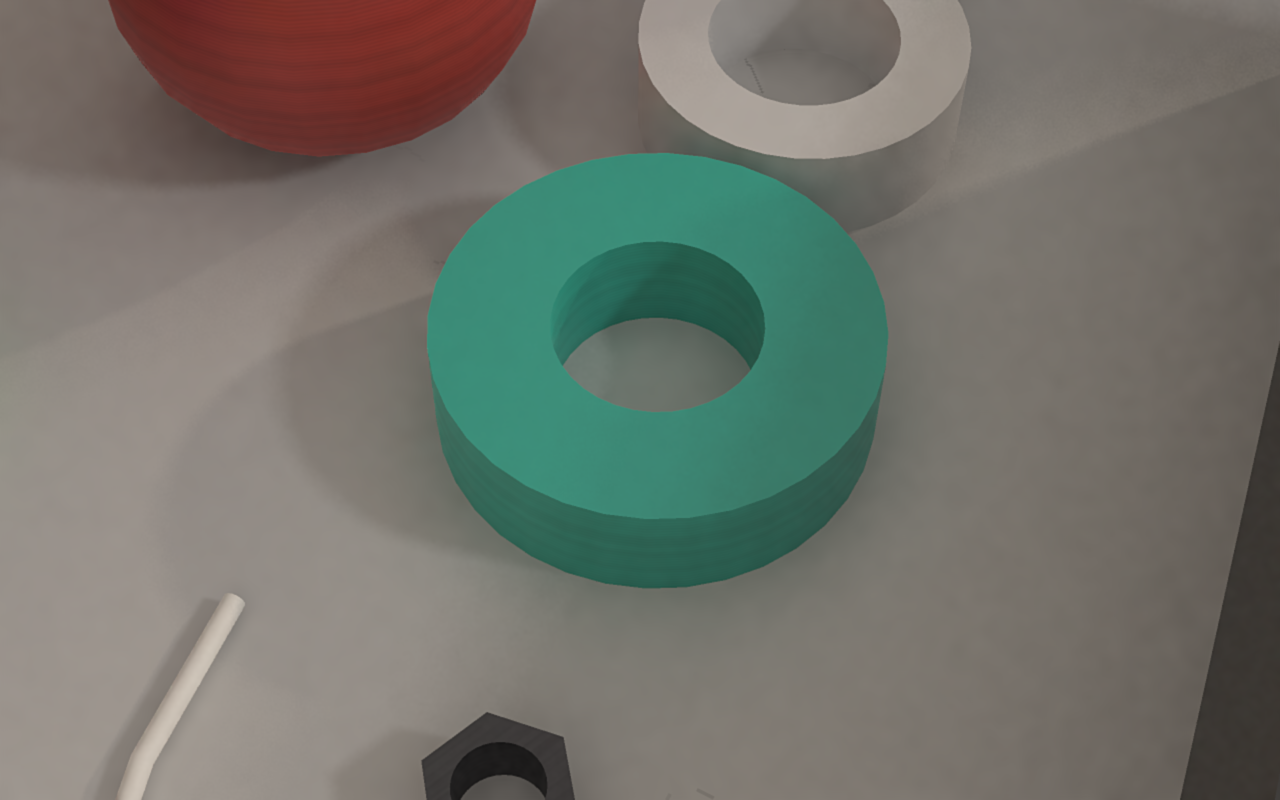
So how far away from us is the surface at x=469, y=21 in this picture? Close to 317 millimetres.
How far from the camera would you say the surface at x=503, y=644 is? 298 millimetres or so.
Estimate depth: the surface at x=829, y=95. 362 millimetres, roughly.
